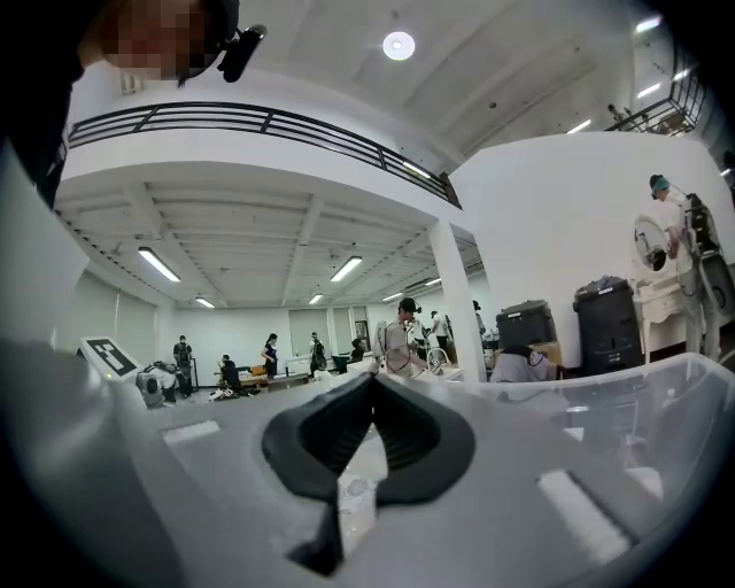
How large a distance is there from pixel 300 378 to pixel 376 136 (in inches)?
185.52

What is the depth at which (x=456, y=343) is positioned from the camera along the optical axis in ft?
6.031

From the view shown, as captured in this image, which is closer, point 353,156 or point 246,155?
point 246,155

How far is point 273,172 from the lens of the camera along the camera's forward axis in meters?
1.102

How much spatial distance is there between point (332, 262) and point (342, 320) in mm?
2731

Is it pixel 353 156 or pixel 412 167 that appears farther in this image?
pixel 412 167

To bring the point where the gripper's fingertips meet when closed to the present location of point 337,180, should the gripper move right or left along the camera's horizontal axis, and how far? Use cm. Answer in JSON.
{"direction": "left", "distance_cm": 29.4}

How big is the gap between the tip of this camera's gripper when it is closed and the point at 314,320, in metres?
5.825

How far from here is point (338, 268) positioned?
3.745 m

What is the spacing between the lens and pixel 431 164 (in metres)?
4.910

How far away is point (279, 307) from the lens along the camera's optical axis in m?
5.278

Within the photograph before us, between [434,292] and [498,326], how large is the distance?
3559 millimetres

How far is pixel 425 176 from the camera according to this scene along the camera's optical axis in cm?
279.8

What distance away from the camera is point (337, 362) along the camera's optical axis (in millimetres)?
5278

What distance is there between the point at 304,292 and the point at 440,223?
4197mm

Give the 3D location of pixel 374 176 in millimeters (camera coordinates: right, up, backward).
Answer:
(29, 1157, -1619)

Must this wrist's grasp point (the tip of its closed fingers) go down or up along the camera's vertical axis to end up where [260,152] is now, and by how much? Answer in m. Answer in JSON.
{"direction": "up", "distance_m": 1.136}

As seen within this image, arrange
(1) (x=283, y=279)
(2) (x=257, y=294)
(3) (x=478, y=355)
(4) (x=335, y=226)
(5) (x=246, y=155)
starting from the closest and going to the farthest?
(5) (x=246, y=155) < (3) (x=478, y=355) < (4) (x=335, y=226) < (1) (x=283, y=279) < (2) (x=257, y=294)

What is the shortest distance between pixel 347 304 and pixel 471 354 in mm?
4562

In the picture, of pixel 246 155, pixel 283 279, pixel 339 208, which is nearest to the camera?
pixel 246 155

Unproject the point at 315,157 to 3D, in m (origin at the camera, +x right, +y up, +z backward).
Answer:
(-0.502, 1.152, -1.288)

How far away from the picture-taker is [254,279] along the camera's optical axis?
3.511m

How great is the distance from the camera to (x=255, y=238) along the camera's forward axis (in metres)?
2.149

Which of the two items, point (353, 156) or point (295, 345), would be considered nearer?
point (353, 156)

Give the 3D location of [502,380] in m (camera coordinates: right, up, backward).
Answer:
(0.913, -0.649, -0.968)

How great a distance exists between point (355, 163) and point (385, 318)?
181.21 inches

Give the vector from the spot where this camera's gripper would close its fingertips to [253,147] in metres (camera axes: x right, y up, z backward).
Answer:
(-0.948, 1.184, -0.900)
